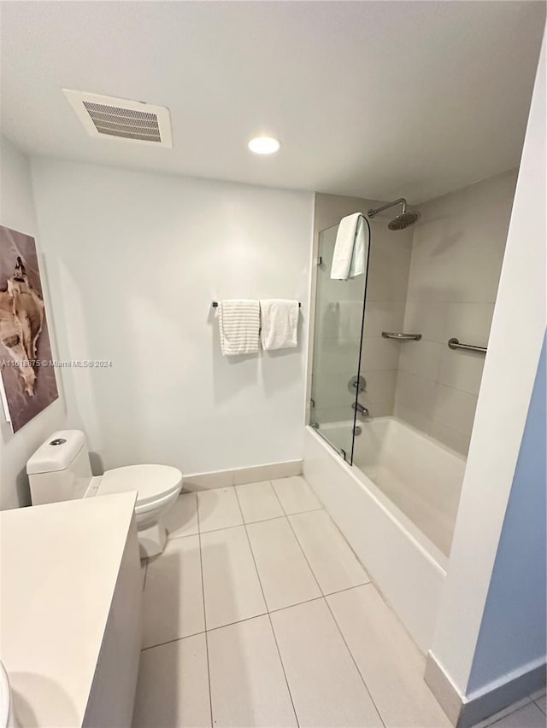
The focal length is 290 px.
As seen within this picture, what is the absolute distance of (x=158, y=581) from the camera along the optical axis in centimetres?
151

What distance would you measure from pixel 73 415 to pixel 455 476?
2403 mm

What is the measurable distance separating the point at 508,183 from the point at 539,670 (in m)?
2.16

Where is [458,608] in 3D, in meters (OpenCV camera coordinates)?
(0.62, 0.82, 0.98)

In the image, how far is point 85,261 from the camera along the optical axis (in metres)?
1.66

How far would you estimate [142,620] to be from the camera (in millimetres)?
1253

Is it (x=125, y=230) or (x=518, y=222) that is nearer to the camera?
(x=518, y=222)

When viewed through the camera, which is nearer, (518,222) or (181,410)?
(518,222)

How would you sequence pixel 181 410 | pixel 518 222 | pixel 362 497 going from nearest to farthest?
pixel 518 222
pixel 362 497
pixel 181 410

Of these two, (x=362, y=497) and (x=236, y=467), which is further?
(x=236, y=467)

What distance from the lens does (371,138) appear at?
1.29 m

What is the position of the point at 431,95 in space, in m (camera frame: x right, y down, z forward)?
(0.54, -0.93, 1.01)

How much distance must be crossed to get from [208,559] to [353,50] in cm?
222

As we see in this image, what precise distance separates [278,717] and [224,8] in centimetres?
214

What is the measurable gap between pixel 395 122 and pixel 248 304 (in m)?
1.14

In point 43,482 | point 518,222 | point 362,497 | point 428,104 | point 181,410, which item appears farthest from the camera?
point 181,410

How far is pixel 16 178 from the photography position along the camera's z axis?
4.51 feet

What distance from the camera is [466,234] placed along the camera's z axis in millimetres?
1823

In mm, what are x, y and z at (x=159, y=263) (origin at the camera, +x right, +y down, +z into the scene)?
(-687, -607, 1775)

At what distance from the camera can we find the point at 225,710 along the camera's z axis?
3.43 feet

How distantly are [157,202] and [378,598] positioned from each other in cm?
241

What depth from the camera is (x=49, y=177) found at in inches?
59.9

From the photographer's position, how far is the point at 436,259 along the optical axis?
80.7 inches
